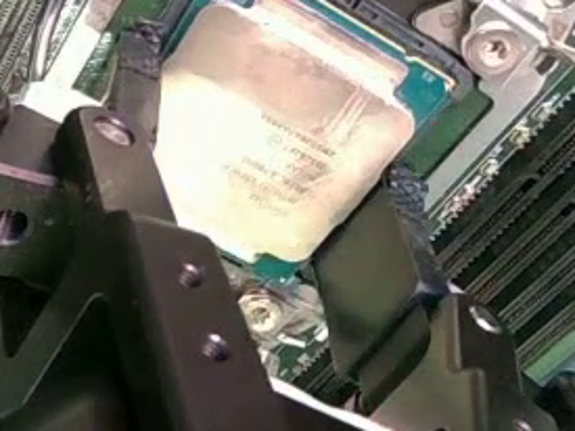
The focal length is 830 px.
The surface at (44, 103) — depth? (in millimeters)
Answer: 115 millimeters.
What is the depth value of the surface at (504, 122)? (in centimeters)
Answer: 15.4 centimeters.
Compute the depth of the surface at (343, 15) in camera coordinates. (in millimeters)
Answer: 135 millimeters.
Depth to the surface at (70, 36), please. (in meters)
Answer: 0.139 meters.
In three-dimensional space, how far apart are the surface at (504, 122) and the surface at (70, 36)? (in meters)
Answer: 0.078 meters.
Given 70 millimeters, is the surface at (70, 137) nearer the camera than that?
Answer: No.
